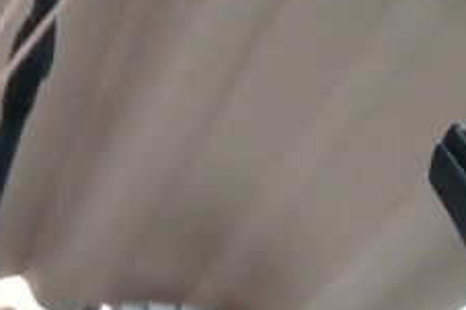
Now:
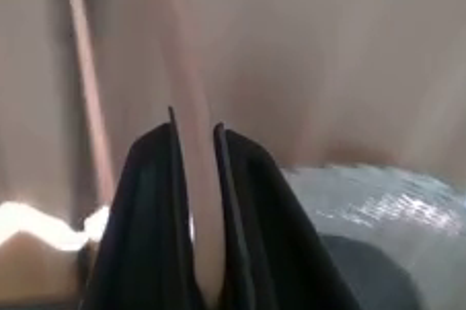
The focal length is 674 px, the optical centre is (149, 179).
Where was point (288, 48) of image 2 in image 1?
[217, 199]
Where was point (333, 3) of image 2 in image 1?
[268, 173]
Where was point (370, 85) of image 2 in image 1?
[281, 260]
